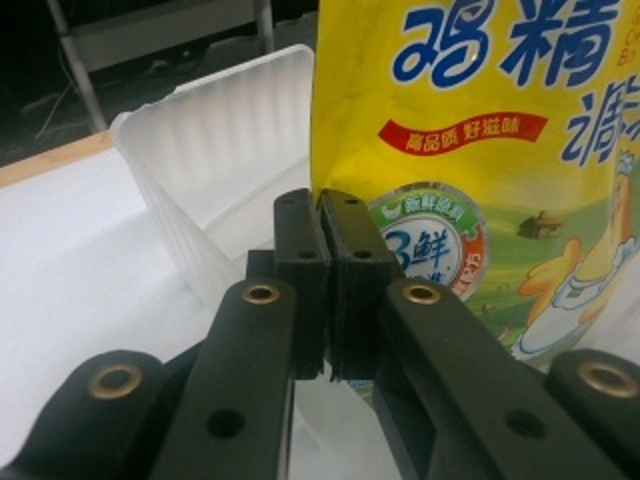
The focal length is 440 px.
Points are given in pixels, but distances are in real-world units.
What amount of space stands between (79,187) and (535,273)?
0.30 m

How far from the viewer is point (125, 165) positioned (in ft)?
1.07

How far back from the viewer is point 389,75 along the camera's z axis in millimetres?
96

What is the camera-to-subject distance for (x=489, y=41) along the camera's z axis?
103 millimetres

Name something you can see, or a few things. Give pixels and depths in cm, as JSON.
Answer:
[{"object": "printed pouch", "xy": [513, 151], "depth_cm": 11.4}]

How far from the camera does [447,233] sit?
11.1 centimetres

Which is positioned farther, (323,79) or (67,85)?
(67,85)

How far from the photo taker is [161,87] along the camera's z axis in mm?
1843

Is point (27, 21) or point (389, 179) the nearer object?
point (389, 179)

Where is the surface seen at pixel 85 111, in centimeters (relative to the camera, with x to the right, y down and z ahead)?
(-91.8, -50.4, 162.4)

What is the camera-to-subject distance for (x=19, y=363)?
20.4 cm

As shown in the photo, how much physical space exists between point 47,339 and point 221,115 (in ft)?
0.48

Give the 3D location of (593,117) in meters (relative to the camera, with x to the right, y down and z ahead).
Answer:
(0.067, -0.030, 0.111)

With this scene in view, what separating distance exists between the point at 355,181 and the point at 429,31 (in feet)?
0.12

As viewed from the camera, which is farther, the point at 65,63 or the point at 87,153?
the point at 65,63

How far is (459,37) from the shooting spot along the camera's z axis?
0.10 m

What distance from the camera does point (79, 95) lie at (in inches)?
61.76

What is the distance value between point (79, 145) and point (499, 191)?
0.37m
